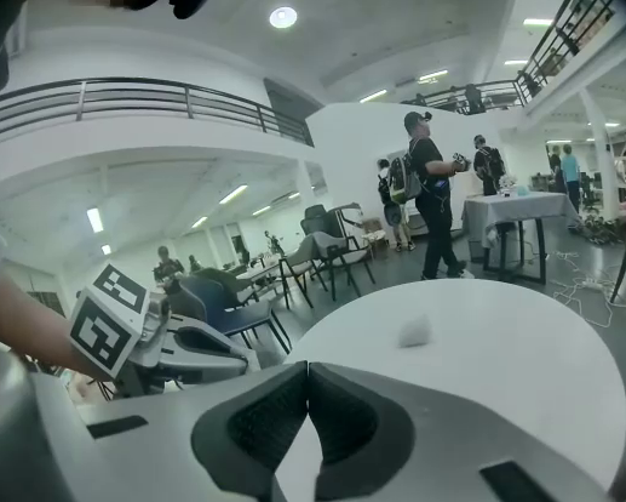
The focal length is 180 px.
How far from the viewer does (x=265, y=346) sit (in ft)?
4.990

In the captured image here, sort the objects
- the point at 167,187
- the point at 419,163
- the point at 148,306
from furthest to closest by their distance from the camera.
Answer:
the point at 167,187 > the point at 419,163 > the point at 148,306

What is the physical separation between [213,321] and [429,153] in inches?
85.30

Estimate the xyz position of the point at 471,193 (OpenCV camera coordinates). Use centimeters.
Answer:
(317.7, -124.0, 302.2)

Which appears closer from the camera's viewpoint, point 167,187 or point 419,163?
point 419,163

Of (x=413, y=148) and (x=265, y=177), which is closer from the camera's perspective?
(x=413, y=148)

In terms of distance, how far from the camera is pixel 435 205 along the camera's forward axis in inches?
57.75

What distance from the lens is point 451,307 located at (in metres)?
0.301

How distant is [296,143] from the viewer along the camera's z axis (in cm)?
393.3

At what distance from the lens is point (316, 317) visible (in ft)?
5.960

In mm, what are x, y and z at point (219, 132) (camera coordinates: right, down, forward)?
(-1388, -1831, 2411)

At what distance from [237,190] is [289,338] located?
4.032 m

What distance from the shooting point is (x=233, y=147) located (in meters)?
2.611

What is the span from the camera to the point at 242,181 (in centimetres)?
450.6

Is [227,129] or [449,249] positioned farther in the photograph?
[227,129]

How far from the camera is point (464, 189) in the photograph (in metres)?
3.074

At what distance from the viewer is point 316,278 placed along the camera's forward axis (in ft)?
10.531

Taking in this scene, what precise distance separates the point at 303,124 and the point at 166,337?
18.969 ft

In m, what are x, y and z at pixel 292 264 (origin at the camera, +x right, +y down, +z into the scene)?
(-0.225, 0.152, 1.999)

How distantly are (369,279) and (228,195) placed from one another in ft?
13.370

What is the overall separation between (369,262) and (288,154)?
2.753m

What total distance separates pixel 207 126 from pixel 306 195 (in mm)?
2396

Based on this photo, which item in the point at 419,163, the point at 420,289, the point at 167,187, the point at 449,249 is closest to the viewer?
the point at 420,289
